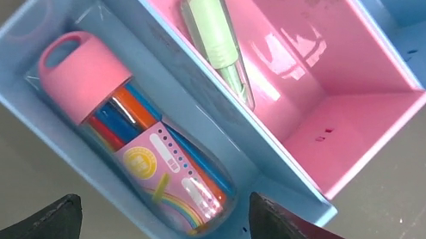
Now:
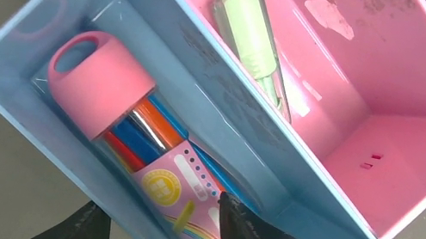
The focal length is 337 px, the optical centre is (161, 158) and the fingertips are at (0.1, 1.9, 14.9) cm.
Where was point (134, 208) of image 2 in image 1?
[118, 182]
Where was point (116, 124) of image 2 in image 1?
[98, 109]
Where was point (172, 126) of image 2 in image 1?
[147, 110]
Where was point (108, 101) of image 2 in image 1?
[90, 90]
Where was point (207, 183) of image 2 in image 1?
[179, 157]
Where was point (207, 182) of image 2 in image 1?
[179, 156]
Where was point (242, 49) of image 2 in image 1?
[207, 42]
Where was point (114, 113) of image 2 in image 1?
[95, 101]
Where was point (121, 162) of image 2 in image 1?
[104, 143]
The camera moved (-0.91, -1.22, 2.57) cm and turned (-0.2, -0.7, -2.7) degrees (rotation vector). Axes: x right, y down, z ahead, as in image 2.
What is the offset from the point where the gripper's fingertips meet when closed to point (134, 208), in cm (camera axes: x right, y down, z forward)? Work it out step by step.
Match in image 1: (118, 182)
Lens distortion: small
With the camera's turn undone = (118, 182) rotated by (0.2, 0.7, 2.7) degrees = (121, 179)
Disparity in y = 179 - 208 = -29 px
Pixels from centre = 179 - 158 = 21 px
Depth = (focal length × move down - pixels from centre × move ahead) / disparity = (337 × (-1.22) - 21 × 2.57) / (-29) = (-411.14 - 53.97) / (-29) = -465.11 / (-29) = 16.0 cm
Right of the camera = (x - centre x) × depth / focal length = (134 - 161) × 16.0 / 337 = -1.3 cm
Down from the camera = (y - centre y) × depth / focal length = (208 - 158) × 16.0 / 337 = 2.4 cm
Offset = (right, down, depth) - fingertips = (-1.3, 2.4, 16.0) - (0.1, 1.9, 14.9) = (-1.4, 0.5, 1.1) cm
Between the fingers? maybe
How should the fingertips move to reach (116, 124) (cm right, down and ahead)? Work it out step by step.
Match in image 1: (98, 109)
Lens distortion: small
With the camera's turn undone = (98, 109) rotated by (0.2, 0.7, 2.7) degrees = (105, 105)
Disparity in y = 105 - 124 = -19 px
Pixels from centre = 105 - 158 = -53 px
Depth = (focal length × move down - pixels from centre × move ahead) / disparity = (337 × (-1.22) - (-53) × 2.57) / (-19) = (-411.14 - (-136.21)) / (-19) = -274.93 / (-19) = 14.5 cm
Right of the camera = (x - centre x) × depth / focal length = (116 - 161) × 14.5 / 337 = -1.9 cm
Down from the camera = (y - centre y) × depth / focal length = (124 - 158) × 14.5 / 337 = -1.5 cm
Offset = (right, down, depth) - fingertips = (-1.9, -1.5, 14.5) - (0.1, 1.9, 14.9) = (-2.0, -3.4, -0.4) cm
Between the fingers? no
